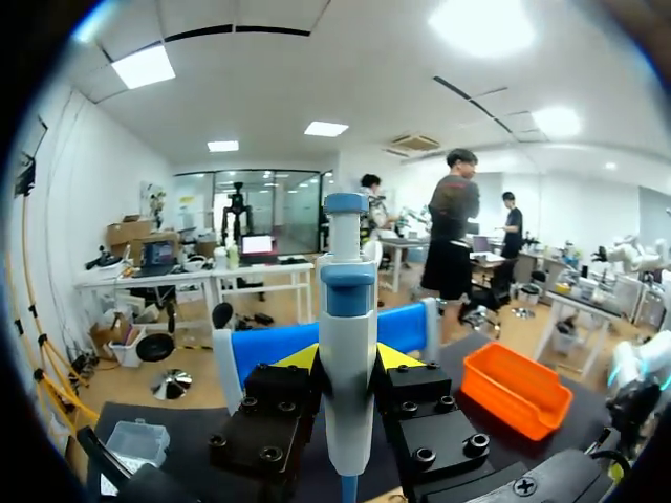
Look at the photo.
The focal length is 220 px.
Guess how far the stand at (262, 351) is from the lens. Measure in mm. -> 212 mm
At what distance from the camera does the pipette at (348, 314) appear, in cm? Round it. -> 8 cm
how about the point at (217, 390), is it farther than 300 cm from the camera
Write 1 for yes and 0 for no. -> 0
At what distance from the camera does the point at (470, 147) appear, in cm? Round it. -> 334 cm
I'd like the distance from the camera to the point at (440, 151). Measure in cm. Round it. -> 396 cm
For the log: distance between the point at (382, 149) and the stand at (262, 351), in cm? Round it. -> 493 cm
